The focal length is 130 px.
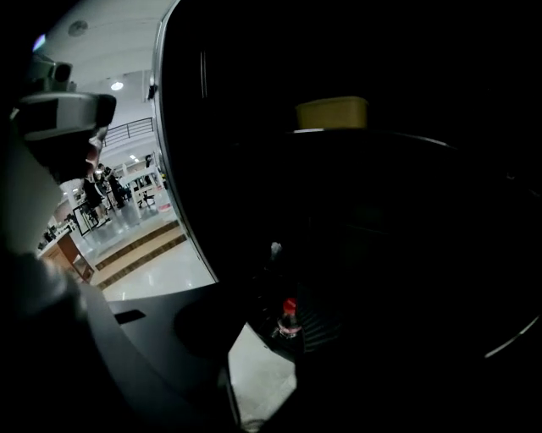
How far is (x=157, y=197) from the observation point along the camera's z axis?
4.515 ft

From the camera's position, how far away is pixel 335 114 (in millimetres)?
122

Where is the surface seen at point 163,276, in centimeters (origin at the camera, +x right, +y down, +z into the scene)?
(-107.8, 59.7, 94.8)

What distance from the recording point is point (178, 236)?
1.39m

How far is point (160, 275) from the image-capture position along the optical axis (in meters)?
0.96

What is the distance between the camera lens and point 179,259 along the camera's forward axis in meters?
1.17

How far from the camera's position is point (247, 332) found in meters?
0.59

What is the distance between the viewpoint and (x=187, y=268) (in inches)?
41.71

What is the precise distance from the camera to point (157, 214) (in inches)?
64.05
